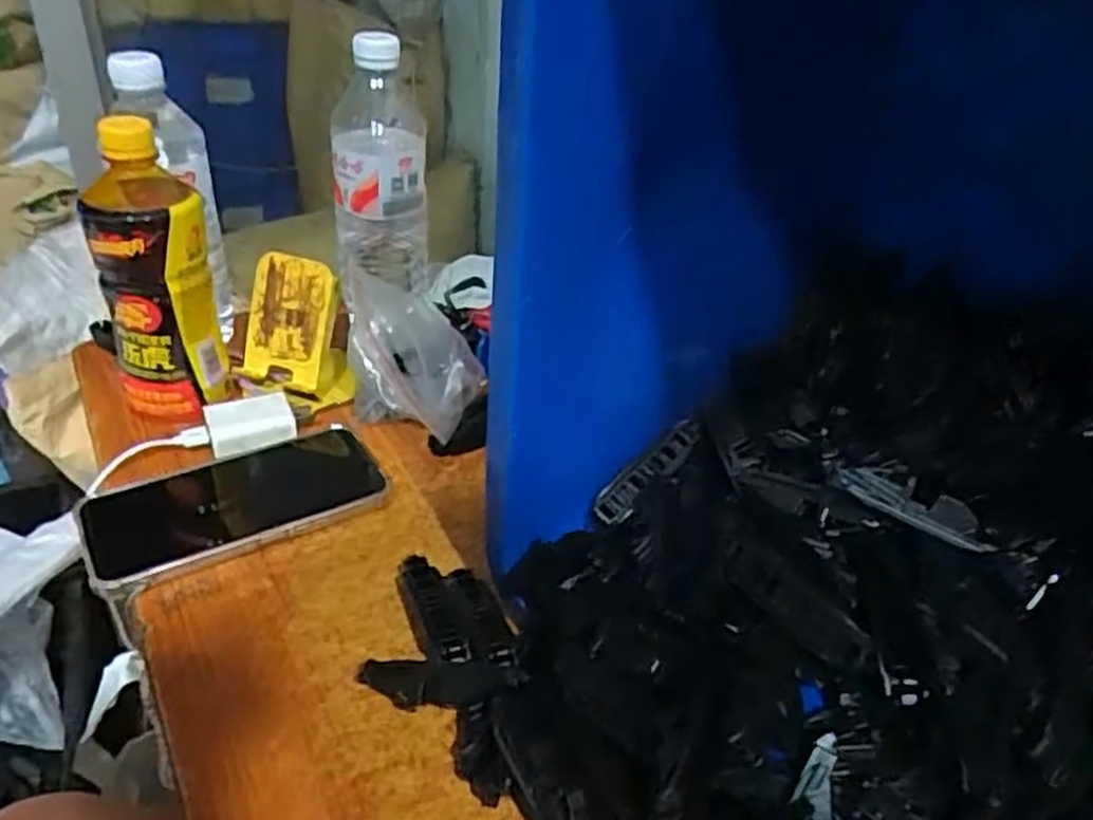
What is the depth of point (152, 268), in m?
0.50
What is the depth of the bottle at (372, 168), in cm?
62.6
